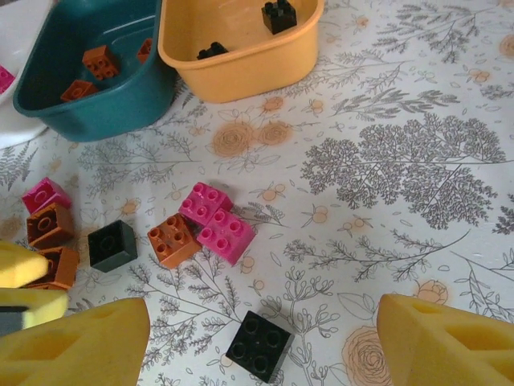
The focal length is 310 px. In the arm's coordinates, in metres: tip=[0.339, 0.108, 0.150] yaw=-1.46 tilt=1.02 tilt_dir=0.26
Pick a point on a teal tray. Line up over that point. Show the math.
Teal tray: at (134, 98)
Where the gripper would land: (312, 354)
Offset right in the image ≈ -0.144 m
Offset up in the image ≈ 0.225 m
Image right, in the arm's axes = (cos(yaw), sin(yaw)) = (cos(-1.46), sin(-1.46)) = (0.111, -0.994)
Image up, in the arm's axes = (-sin(yaw), cos(yaw)) = (0.994, 0.111)
Move = offset right × image right + offset up × image up = -0.144 × (0.111, -0.994) + 0.225 × (0.994, 0.111) = (0.208, 0.168) m
Goal = tip + move = (0.339, 0.108) + (0.208, 0.168) = (0.547, 0.276) m
Length of the move = √(0.208² + 0.168²) = 0.267 m
Lined up to begin with (within 0.02 m)? 0.267 ≥ 0.02, so no
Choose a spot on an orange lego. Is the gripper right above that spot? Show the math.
Orange lego: at (173, 243)
Where the gripper would land: (312, 354)
Offset right in the image ≈ -0.099 m
Offset up in the image ≈ 0.081 m
Image right, in the arm's axes = (cos(yaw), sin(yaw)) = (cos(-1.46), sin(-1.46)) = (0.111, -0.994)
Image up, in the arm's axes = (-sin(yaw), cos(yaw)) = (0.994, 0.111)
Move = offset right × image right + offset up × image up = -0.099 × (0.111, -0.994) + 0.081 × (0.994, 0.111) = (0.070, 0.107) m
Goal = tip + move = (0.339, 0.108) + (0.070, 0.107) = (0.409, 0.215) m
Length of the move = √(0.070² + 0.107²) = 0.128 m
Lined up (within 0.02 m)? 0.128 ≥ 0.02, so no
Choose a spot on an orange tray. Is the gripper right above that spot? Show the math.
Orange tray: at (263, 62)
Where the gripper would land: (312, 354)
Offset right in the image ≈ -0.014 m
Offset up in the image ≈ 0.235 m
Image right, in the arm's axes = (cos(yaw), sin(yaw)) = (cos(-1.46), sin(-1.46)) = (0.111, -0.994)
Image up, in the arm's axes = (-sin(yaw), cos(yaw)) = (0.994, 0.111)
Move = offset right × image right + offset up × image up = -0.014 × (0.111, -0.994) + 0.235 × (0.994, 0.111) = (0.232, 0.040) m
Goal = tip + move = (0.339, 0.108) + (0.232, 0.040) = (0.571, 0.148) m
Length of the move = √(0.232² + 0.040²) = 0.235 m
Lined up (within 0.02 m)? 0.235 ≥ 0.02, so no
